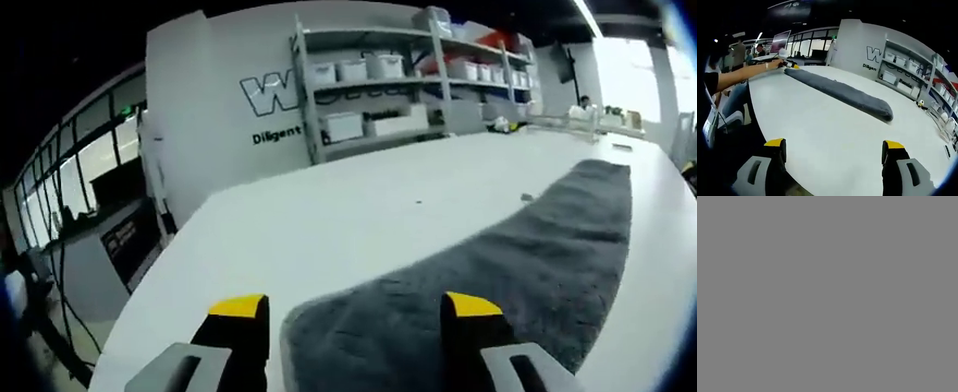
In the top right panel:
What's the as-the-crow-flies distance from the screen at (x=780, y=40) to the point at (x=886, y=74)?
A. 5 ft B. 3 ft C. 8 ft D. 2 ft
C.
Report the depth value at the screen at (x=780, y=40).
2 ft.
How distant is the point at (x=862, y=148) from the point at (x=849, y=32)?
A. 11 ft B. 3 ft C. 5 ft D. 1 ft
A.
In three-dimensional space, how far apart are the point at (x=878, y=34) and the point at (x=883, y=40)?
1 ft.
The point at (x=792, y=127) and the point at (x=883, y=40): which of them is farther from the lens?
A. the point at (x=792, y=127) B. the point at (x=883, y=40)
B.
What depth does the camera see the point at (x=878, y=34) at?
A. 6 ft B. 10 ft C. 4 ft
A.
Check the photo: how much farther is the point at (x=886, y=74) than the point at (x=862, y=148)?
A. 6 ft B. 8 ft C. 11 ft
A.
